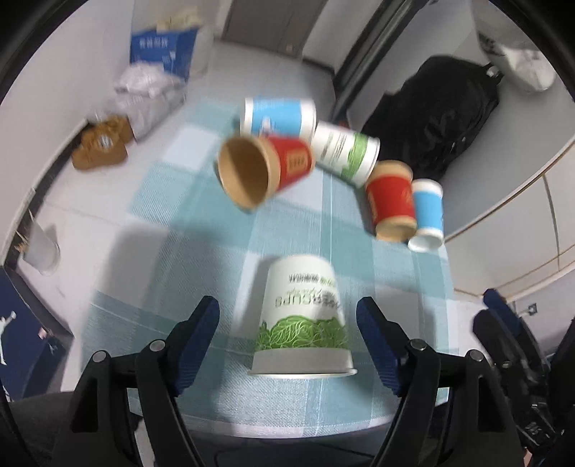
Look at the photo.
Input: How far back from the lens is the spot at (x=212, y=249), in inches? Return JSON.
Output: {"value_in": 7.1}
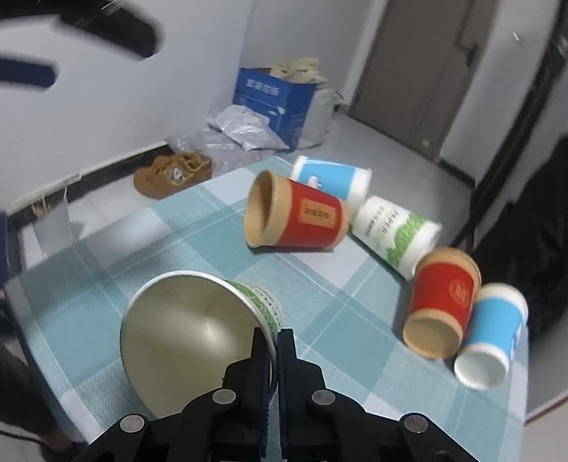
Input: How far back from the lens is the spot at (x=436, y=104), in inches? Return JSON.
Output: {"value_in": 76.9}
